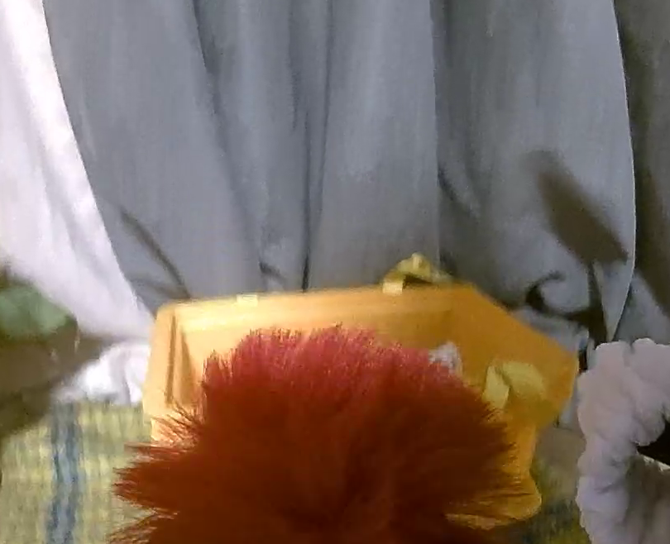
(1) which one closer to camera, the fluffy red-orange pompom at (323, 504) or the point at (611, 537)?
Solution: The fluffy red-orange pompom at (323, 504).
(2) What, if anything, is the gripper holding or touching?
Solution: No gripper fingers are clearly visible, so it cannot be confirmed whether the gripper is holding the fluffy red object in the foreground.
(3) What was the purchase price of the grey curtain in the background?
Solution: The price of the curtain cannot be determined from the photo.
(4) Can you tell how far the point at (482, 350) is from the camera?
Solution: 42.8 centimetres.
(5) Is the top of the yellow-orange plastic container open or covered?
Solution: Open at the top
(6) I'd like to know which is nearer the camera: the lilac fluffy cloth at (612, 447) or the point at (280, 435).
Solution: The point at (280, 435).
